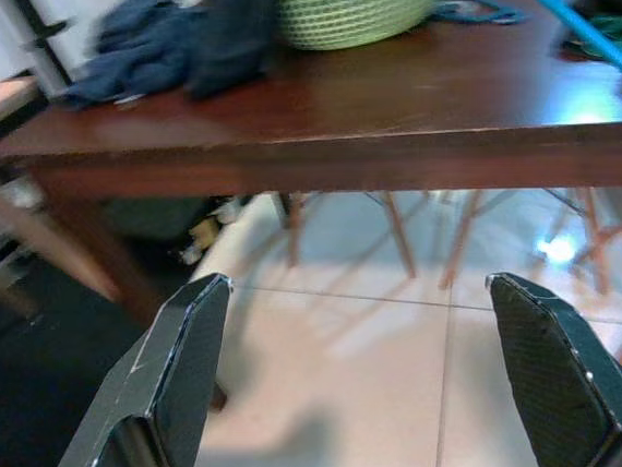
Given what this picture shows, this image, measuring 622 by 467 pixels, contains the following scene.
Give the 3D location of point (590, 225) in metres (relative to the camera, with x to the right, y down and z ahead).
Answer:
(0.685, -0.020, 1.062)

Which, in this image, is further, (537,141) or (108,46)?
(108,46)

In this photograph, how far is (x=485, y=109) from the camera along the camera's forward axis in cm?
37.9

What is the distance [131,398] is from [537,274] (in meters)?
1.214

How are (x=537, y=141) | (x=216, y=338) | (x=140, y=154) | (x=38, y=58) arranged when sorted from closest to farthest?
1. (x=216, y=338)
2. (x=537, y=141)
3. (x=140, y=154)
4. (x=38, y=58)

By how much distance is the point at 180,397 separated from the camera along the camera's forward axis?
0.252 ft

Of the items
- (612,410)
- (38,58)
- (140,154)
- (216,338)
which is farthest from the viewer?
(38,58)

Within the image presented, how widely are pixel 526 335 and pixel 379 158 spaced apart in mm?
332

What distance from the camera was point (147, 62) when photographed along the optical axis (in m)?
0.601

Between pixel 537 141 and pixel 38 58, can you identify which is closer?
pixel 537 141

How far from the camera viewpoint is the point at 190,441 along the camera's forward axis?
8.1 centimetres

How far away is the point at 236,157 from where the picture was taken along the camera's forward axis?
0.457 m

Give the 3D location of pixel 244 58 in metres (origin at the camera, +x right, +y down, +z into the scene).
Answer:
(-0.077, -0.206, 0.525)

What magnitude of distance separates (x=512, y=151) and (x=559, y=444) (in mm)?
331

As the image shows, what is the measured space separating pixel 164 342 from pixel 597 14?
52.7 centimetres

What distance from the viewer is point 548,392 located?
8.0cm

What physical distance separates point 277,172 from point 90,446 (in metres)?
0.406

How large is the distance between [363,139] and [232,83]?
225 mm

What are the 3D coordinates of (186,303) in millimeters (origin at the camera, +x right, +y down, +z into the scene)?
(-25, 14, 90)

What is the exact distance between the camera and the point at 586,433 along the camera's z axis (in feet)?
0.223

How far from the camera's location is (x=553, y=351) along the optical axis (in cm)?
7.8

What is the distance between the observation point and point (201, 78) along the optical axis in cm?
53.4

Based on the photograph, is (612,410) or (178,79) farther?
(178,79)
